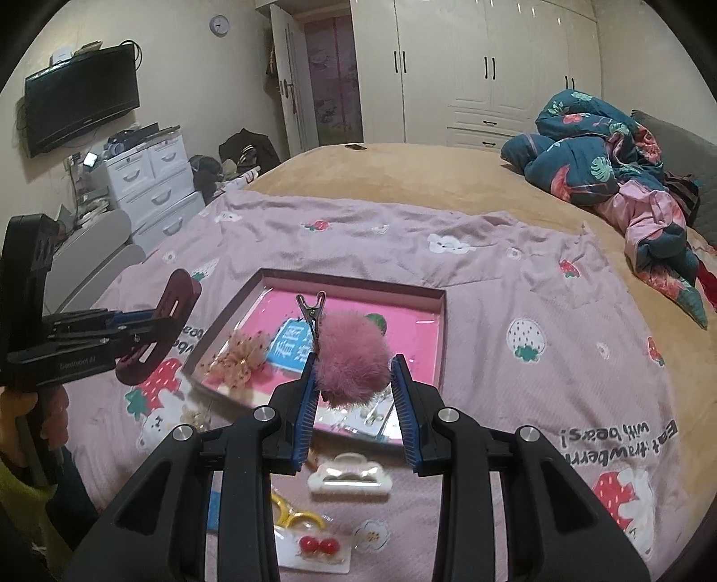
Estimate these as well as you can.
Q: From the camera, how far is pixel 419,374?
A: 315 mm
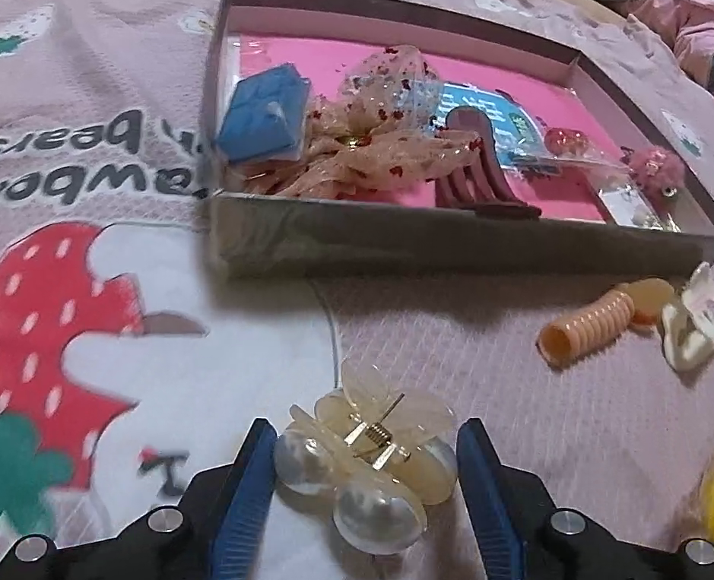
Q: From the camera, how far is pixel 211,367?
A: 140 mm
